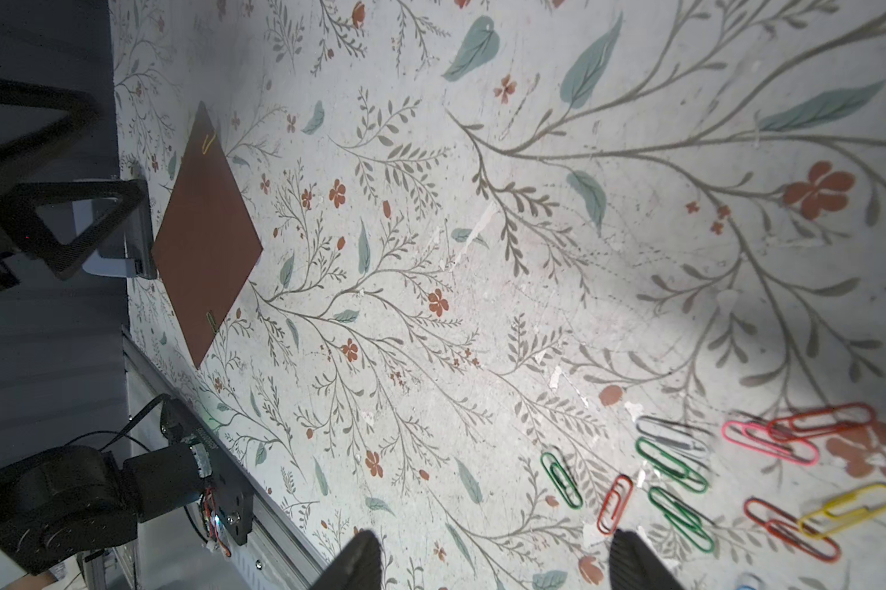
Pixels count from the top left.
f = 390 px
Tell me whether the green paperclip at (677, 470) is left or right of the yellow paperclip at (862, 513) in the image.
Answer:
Left
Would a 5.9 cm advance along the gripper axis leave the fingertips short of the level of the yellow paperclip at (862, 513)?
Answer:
No
